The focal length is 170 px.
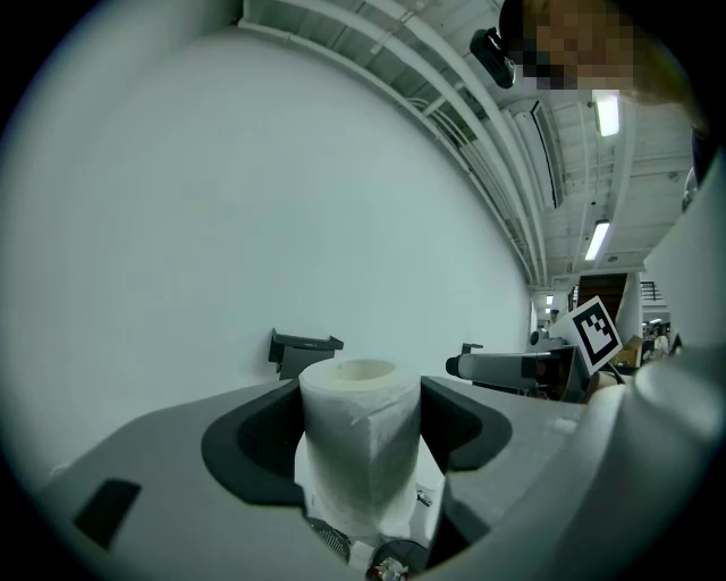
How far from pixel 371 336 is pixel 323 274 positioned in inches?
11.40

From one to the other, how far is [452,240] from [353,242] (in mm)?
757

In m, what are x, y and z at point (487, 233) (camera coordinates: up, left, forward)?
(0.586, -1.276, 1.492)

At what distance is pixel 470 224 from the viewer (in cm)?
123.3

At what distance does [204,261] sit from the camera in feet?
1.135

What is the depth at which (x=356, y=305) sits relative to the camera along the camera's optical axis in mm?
597

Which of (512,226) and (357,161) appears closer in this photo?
(357,161)

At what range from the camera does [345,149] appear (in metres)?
0.599

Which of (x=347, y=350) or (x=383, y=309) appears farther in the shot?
(x=383, y=309)

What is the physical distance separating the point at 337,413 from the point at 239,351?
1.517ft

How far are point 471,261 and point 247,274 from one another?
54.68 inches

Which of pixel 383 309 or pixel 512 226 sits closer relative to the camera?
pixel 383 309

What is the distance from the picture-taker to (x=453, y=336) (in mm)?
972

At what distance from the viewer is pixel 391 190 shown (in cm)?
73.2

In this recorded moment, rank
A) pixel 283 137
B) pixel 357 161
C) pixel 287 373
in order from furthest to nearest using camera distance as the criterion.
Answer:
pixel 357 161, pixel 283 137, pixel 287 373

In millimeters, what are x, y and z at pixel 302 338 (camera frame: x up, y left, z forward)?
(-119, 148, 395)

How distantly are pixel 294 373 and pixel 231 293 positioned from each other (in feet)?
0.867

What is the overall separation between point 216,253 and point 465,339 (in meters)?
1.396

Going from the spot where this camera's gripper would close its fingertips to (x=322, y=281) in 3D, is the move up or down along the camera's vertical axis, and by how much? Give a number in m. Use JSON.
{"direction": "up", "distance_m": 0.079}

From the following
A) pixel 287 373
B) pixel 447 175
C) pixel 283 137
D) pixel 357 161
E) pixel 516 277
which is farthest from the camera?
pixel 516 277

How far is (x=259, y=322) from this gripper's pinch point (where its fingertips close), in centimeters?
42.9

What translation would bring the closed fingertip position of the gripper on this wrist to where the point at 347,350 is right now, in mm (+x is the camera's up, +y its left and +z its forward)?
(-154, 62, 460)

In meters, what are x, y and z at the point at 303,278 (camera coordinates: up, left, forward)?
(0.034, 0.180, 0.499)

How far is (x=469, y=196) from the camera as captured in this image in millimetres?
1297

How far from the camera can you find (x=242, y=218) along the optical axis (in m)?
0.401

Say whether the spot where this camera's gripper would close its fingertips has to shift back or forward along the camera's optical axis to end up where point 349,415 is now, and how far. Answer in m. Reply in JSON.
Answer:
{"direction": "back", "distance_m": 0.041}

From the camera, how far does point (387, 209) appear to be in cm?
70.7
